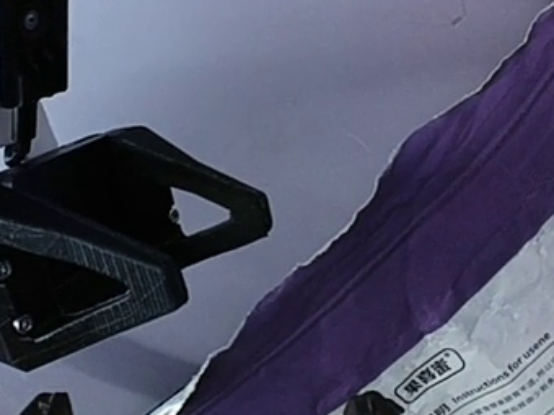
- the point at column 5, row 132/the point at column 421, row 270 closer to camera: the point at column 421, row 270
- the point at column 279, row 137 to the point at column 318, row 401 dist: 46.0 centimeters
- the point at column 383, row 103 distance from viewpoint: 61.3 centimeters
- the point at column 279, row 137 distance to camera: 60.5 centimeters
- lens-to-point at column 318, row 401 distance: 16.5 centimeters
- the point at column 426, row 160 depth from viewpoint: 14.9 centimeters
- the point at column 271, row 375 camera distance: 16.3 centimeters
